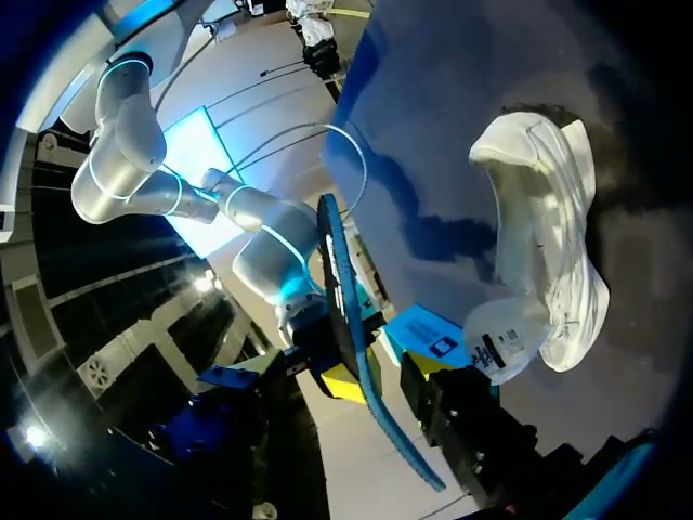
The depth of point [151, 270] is 147in.
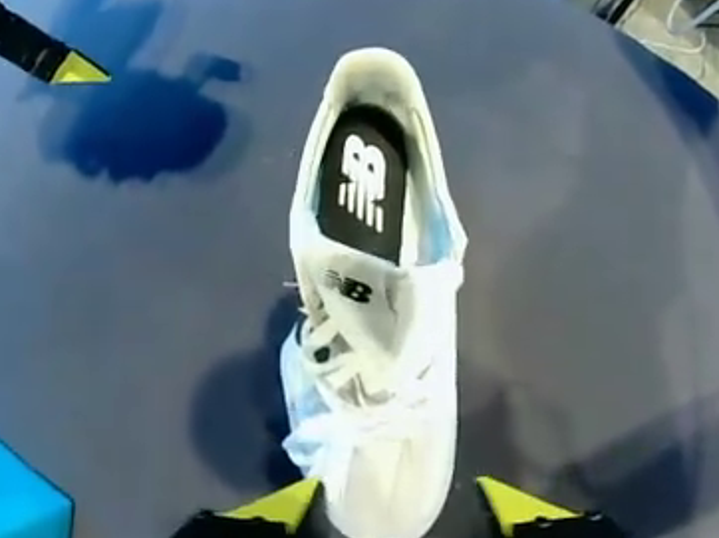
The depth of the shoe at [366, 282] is 8in.
